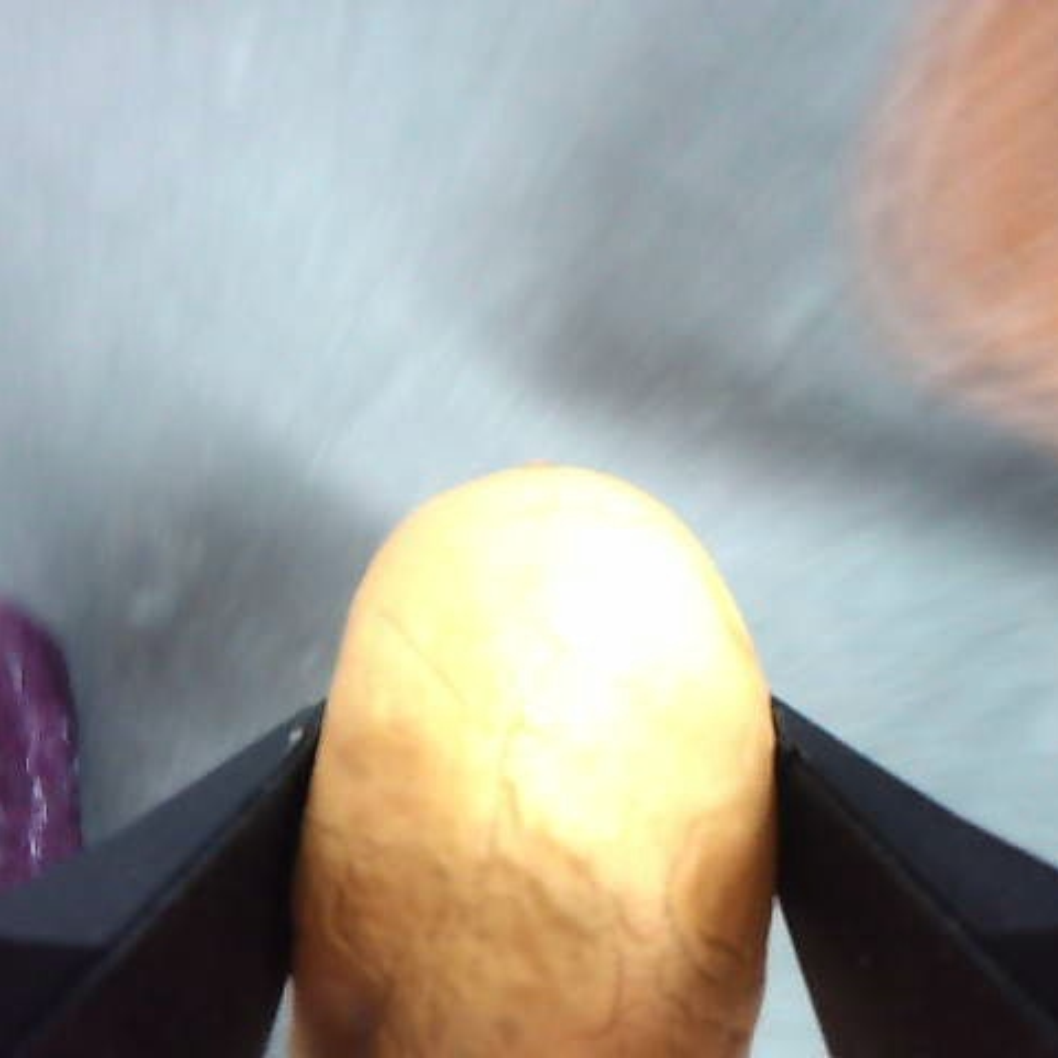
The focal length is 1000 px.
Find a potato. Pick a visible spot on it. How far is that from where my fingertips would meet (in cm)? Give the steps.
Where the fingertips would meet: pixel (541, 732), depth ≈ 13.3 cm
Potato: pixel (536, 871), depth ≈ 9.1 cm
Ahead = object depth − fingertip depth = 9.1 − 13.3 = -4.2 cm
Right of the fingertips ≈ 0.0 cm
Down from the fingertips ≈ 0.4 cm
Distance = √(ahead² + right² + down²) = √((-4.2)² + 0.0² + 0.4²) = 4.2 cm
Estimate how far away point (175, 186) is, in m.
0.390
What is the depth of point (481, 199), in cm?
39.0
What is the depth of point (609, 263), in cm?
37.9
